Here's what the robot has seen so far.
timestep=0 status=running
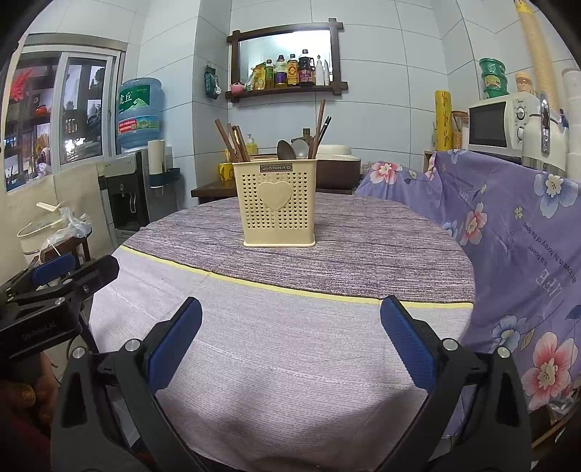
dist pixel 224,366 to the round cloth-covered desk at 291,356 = 0.062 metres
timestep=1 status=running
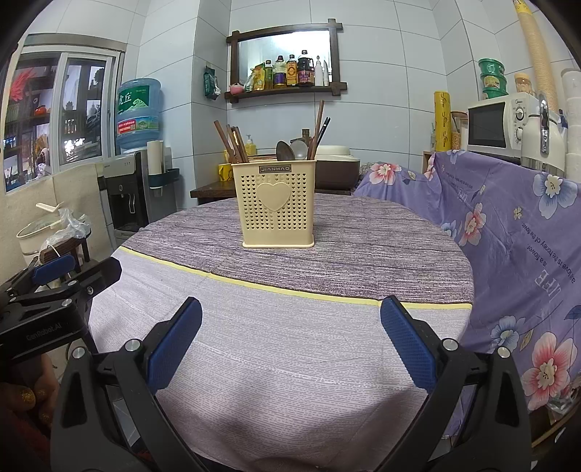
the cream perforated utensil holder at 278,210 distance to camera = 0.378 metres
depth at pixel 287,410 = 0.131 metres
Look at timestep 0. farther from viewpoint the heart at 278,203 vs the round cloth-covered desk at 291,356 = The heart
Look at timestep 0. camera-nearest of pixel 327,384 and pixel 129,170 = Pixel 327,384
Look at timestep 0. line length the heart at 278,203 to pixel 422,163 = 1.233 metres
